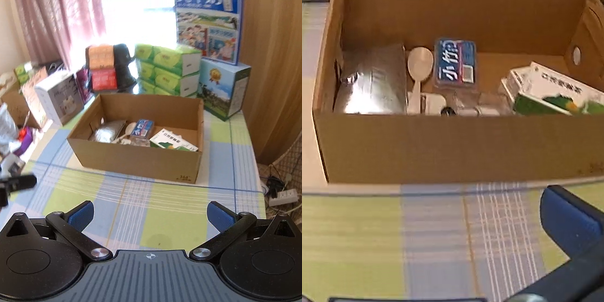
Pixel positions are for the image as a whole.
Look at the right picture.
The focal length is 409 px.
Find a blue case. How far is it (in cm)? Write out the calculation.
Position in the image: (455, 69)
Edges: (434, 62), (475, 62)
Size in the image = 475 − 434 = 41 px
Physical size ≈ 5.2 cm
Depth = focal length × physical size / size in the image = 409 × 5.2 / 41 = 51.9 cm
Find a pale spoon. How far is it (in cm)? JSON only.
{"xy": [419, 69], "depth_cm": 52.0}
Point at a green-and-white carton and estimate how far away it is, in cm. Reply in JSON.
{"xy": [566, 98], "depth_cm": 41.9}
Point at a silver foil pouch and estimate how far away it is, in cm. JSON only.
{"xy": [369, 83], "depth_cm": 45.7}
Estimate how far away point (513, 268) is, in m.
0.377
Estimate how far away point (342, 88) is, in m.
0.452
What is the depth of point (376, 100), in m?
0.442
